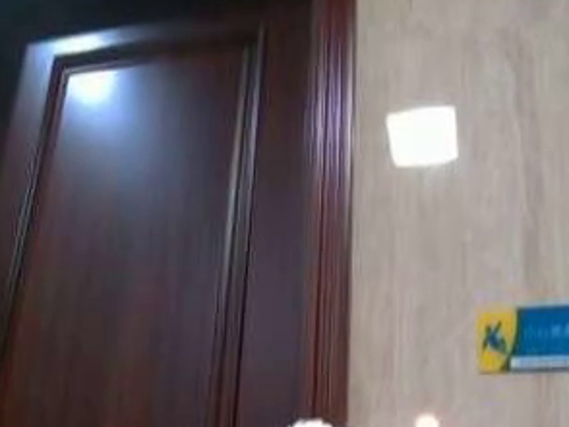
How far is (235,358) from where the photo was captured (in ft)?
3.023

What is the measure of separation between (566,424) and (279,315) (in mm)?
414

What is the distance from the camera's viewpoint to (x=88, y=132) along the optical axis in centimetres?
116.8

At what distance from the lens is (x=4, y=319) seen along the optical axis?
1.053m

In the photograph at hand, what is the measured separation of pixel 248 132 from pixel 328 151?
232 millimetres

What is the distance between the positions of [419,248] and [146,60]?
25.00 inches

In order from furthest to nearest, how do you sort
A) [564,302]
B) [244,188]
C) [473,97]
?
1. [244,188]
2. [473,97]
3. [564,302]

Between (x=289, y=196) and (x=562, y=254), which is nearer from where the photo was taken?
(x=562, y=254)

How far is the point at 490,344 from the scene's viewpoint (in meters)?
0.737

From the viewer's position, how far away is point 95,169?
1130 mm

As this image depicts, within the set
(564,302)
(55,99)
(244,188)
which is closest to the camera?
(564,302)

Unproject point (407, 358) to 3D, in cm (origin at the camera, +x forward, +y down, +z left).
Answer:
(75.7, 13.5, -15.0)

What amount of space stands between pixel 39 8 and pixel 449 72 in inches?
33.27

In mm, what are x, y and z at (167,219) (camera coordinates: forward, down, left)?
(1049, 9, 198)

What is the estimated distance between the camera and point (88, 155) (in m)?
1.147

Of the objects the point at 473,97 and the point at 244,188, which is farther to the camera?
the point at 244,188

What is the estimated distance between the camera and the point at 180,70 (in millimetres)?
1167

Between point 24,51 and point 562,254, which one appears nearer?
point 562,254

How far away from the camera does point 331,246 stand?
823 millimetres

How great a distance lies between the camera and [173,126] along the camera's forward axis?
112.2cm

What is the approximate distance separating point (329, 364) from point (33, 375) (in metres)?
0.527

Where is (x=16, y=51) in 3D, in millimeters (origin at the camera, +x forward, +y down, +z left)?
(1291, -244, 545)

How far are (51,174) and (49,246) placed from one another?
0.373ft
